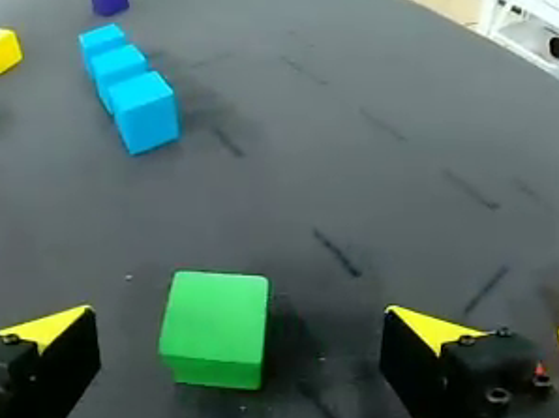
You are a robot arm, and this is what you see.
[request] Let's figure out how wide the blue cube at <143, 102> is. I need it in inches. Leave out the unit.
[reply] 1.3
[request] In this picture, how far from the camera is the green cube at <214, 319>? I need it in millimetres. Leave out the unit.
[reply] 111
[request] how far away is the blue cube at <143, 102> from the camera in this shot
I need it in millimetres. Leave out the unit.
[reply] 194
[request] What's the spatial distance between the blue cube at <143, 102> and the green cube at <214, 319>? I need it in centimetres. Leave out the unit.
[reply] 12.3
